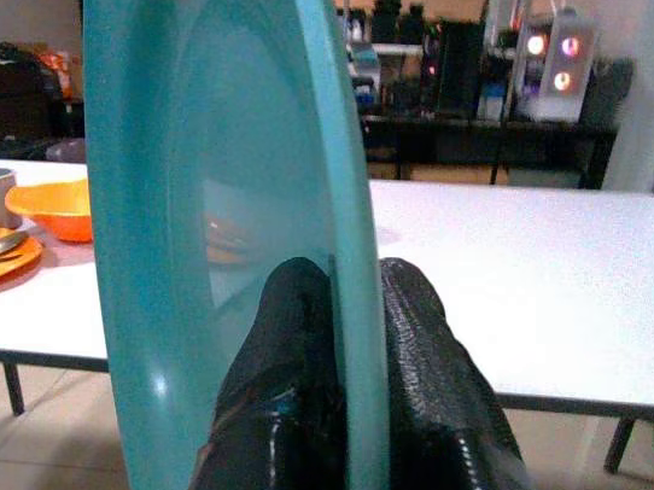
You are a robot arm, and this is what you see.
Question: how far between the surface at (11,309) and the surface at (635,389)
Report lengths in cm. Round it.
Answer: 56cm

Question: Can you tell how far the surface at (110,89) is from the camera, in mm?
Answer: 158mm

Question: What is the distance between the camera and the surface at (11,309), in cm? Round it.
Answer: 46cm

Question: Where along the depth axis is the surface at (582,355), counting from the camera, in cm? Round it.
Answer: 44cm

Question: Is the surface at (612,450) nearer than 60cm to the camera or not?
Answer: No

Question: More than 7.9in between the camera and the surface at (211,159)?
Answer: No

